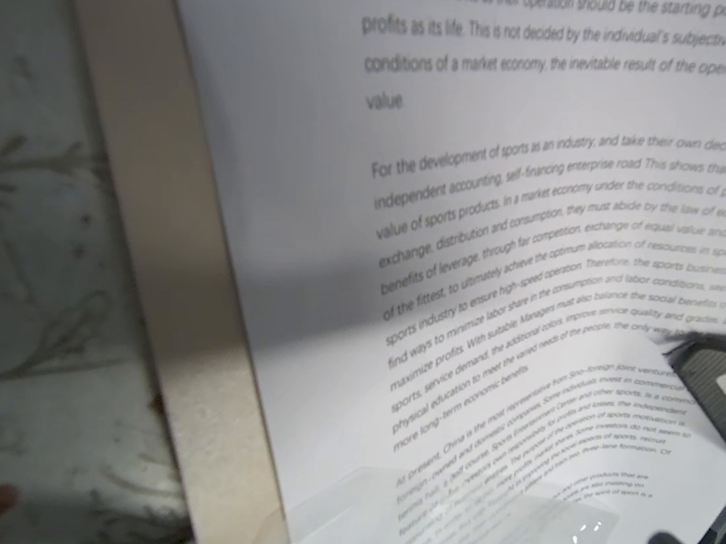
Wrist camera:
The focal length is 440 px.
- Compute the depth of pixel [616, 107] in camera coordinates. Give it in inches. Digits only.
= 4.8
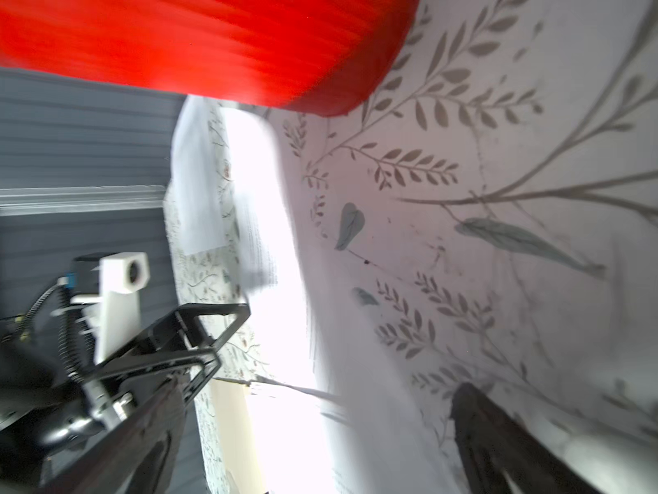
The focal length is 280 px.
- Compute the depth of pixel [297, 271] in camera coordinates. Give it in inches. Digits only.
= 8.4
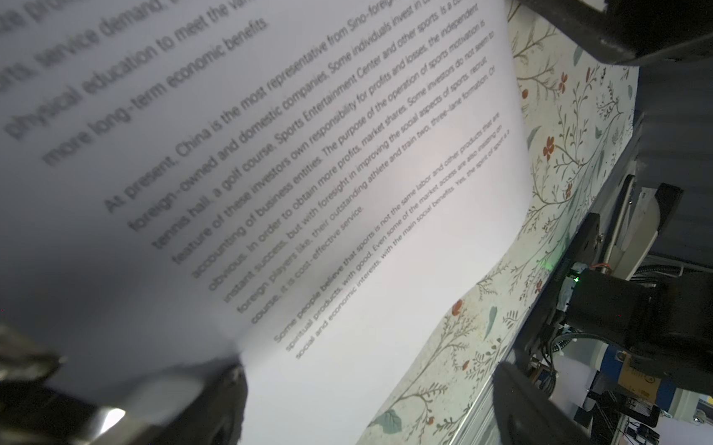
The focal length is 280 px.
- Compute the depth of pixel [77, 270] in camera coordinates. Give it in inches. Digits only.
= 2.6
